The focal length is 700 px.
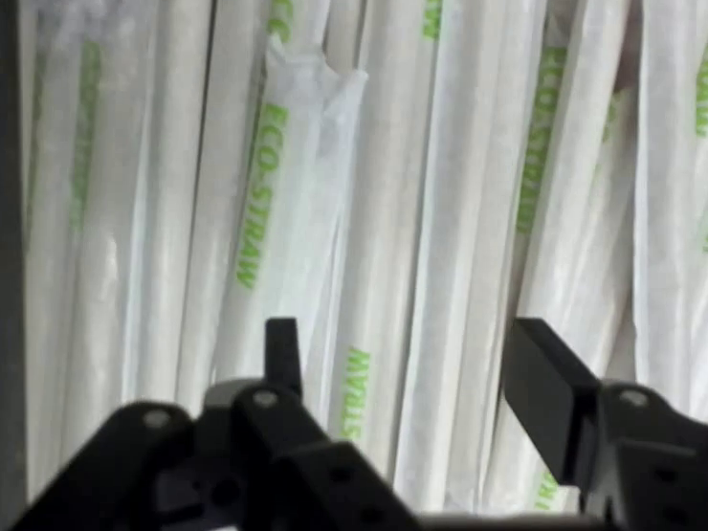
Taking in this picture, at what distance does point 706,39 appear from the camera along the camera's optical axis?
0.705 feet

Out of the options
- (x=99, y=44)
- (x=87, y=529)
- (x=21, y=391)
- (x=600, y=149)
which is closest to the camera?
(x=87, y=529)

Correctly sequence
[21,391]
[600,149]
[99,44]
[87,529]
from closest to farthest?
[87,529], [21,391], [99,44], [600,149]

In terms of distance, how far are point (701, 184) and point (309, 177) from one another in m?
0.118

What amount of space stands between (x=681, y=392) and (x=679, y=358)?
0.012 metres

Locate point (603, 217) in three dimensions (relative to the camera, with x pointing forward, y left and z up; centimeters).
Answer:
(22.5, -7.5, 1.4)

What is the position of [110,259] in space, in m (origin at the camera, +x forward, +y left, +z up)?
(0.204, 0.073, 0.002)

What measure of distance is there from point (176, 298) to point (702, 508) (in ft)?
0.520

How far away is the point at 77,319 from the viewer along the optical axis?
0.209 m

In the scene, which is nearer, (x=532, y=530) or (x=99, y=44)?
(x=532, y=530)

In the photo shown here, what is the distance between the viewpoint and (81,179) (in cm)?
19.1

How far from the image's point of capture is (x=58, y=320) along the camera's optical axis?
8.11 inches

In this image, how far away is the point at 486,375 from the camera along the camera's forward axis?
0.777 feet

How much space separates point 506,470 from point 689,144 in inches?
4.63

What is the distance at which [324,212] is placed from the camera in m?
0.211

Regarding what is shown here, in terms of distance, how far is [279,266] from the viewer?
0.214 m

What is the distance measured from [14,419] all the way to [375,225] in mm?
118

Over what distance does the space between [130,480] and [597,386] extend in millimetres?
86

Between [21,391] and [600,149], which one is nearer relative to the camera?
[21,391]

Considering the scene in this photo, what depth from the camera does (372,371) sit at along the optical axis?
0.232m

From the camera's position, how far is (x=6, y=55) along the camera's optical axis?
0.386 feet

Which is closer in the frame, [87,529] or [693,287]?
[87,529]

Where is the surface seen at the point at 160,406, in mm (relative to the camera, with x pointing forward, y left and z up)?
(115, 33, -24)
